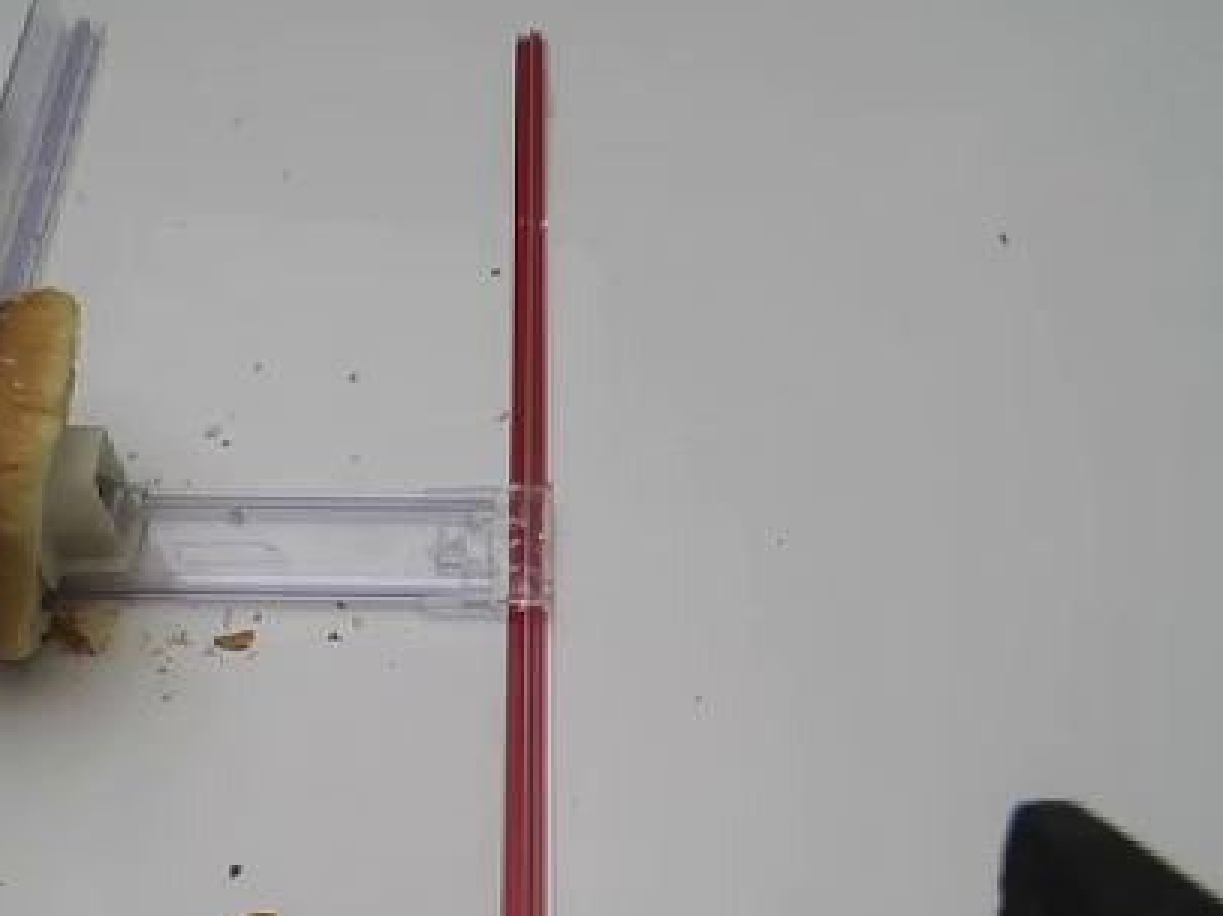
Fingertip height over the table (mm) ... 223
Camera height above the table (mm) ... 338
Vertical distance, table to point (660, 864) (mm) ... 0
